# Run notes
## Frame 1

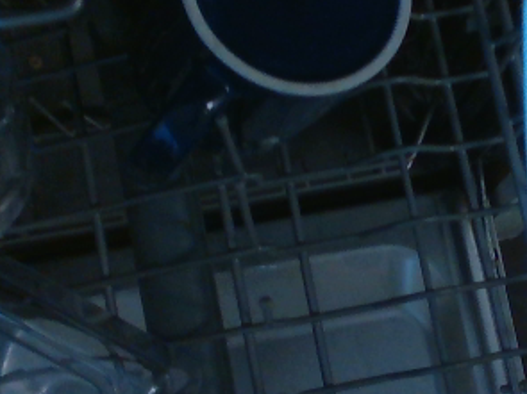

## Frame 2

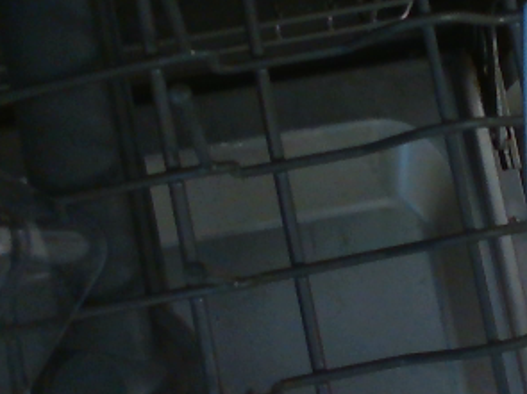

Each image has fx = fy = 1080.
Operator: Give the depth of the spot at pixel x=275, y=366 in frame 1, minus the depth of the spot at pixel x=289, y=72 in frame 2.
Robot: 169 millimeters
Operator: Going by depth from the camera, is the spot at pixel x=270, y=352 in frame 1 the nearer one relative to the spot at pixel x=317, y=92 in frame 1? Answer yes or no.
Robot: No
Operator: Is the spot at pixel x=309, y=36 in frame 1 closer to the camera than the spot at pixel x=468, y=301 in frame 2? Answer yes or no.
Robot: Yes
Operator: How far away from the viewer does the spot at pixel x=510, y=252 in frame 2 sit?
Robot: About 674 millimeters
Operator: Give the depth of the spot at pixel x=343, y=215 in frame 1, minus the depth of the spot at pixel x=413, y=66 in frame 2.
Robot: 137 millimeters
